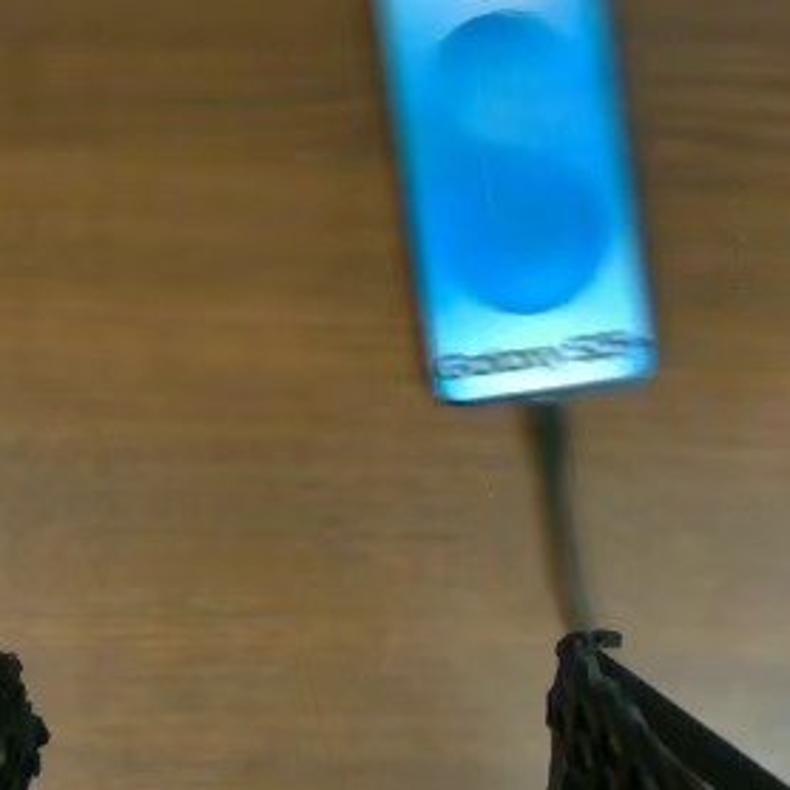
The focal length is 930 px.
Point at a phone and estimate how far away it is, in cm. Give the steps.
Pixel: (487, 1)
Edge pixels: (401, 181), (629, 148)
Size in pixels = √((629 - 401)² + (181 - 148)²) = 230 px
Real size ≈ 7.9 cm
Depth = focal length × real size / size in pixels = 930 × 7.9 / 230 = 31.9 cm
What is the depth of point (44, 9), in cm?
31.6
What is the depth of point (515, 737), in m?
0.313
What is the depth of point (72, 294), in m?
0.313
